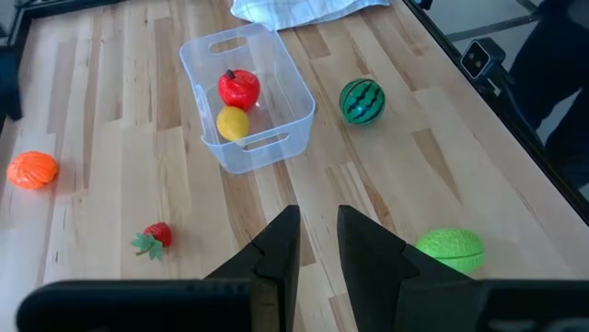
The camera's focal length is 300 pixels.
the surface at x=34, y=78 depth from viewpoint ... 51.7 centimeters
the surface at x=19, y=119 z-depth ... 47.1 centimeters
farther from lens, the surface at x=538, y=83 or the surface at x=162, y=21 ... the surface at x=162, y=21
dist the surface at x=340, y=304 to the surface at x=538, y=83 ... 45.3 centimeters
